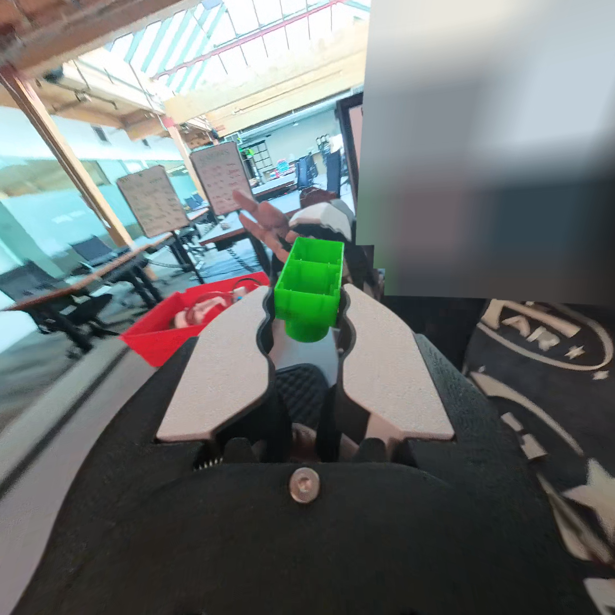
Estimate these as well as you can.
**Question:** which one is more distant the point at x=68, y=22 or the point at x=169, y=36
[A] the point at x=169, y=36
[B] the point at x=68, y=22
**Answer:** [A] the point at x=169, y=36

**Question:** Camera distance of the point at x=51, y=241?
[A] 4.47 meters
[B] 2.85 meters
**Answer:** [A] 4.47 meters

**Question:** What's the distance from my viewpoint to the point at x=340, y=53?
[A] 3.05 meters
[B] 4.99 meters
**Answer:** [B] 4.99 meters

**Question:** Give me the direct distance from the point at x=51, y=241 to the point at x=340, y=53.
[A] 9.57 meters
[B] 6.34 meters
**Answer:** [B] 6.34 meters

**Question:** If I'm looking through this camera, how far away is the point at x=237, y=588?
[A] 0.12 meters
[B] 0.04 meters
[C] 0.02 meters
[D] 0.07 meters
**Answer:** [B] 0.04 meters

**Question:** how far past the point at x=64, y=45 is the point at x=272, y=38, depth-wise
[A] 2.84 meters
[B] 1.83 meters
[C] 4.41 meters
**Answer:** [B] 1.83 meters

